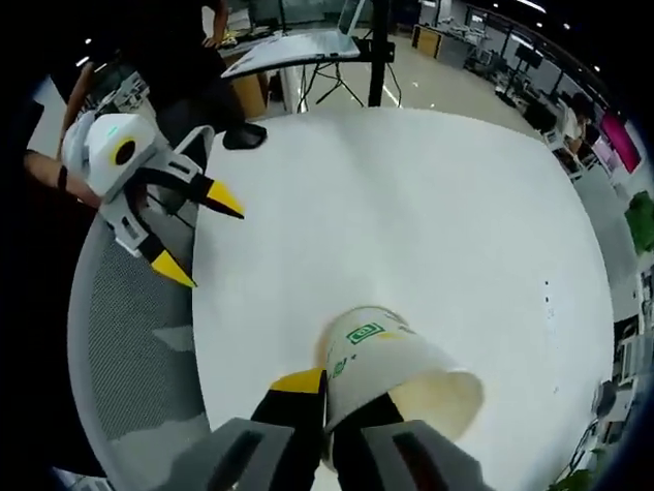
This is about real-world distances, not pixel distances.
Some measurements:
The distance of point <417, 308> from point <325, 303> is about 11.9 centimetres.
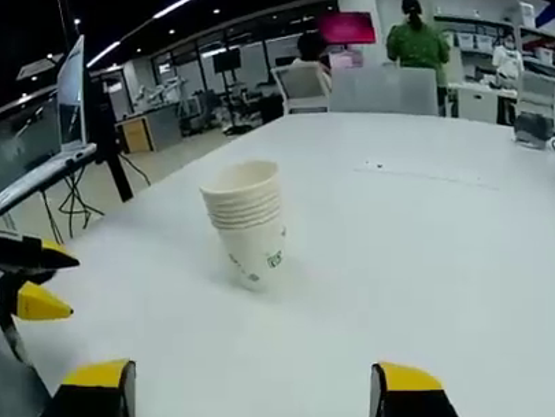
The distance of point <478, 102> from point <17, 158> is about 651.7 centimetres.
